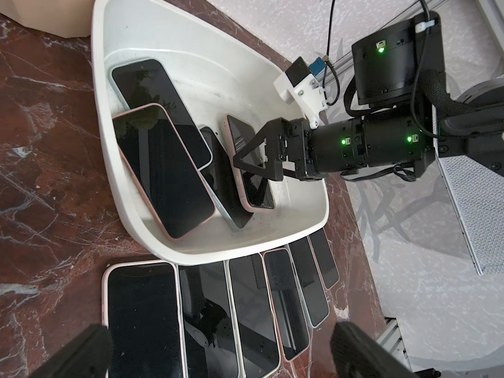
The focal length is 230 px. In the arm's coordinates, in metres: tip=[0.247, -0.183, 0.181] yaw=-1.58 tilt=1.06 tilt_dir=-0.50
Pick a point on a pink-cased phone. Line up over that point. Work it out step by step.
Pink-cased phone: pixel (134, 179)
Where the gripper would land: (102, 321)
Offset right in the picture ≈ 0.005 m
Offset up in the picture ≈ 0.133 m
Picture right, in the arm's axes = (cos(yaw), sin(yaw)) = (cos(-1.58), sin(-1.58)) = (-0.009, -1.000)
Picture up, in the arm's axes = (-sin(yaw), cos(yaw)) = (1.000, -0.009)
Move = offset right · picture right + offset up · picture up = 0.005 · (-0.009, -1.000) + 0.133 · (1.000, -0.009) = (0.133, -0.006) m
Target = tip + move = (0.247, -0.183) + (0.133, -0.006) = (0.380, -0.189) m
Length of the move = √(0.133² + (-0.006)²) = 0.133 m
Lined up before the move (within 0.02 m)? 0.133 ≥ 0.02, so no
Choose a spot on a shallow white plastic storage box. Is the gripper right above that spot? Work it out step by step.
Shallow white plastic storage box: pixel (222, 77)
Where the gripper would land: (102, 321)
Offset right in the picture ≈ 0.117 m
Offset up in the picture ≈ 0.345 m
Picture right, in the arm's axes = (cos(yaw), sin(yaw)) = (cos(-1.58), sin(-1.58)) = (-0.009, -1.000)
Picture up, in the arm's axes = (-sin(yaw), cos(yaw)) = (1.000, -0.009)
Move = offset right · picture right + offset up · picture up = 0.117 · (-0.009, -1.000) + 0.345 · (1.000, -0.009) = (0.344, -0.120) m
Target = tip + move = (0.247, -0.183) + (0.344, -0.120) = (0.591, -0.303) m
Length of the move = √(0.344² + (-0.120)²) = 0.364 m
Lined up (within 0.02 m)? 0.364 ≥ 0.02, so no
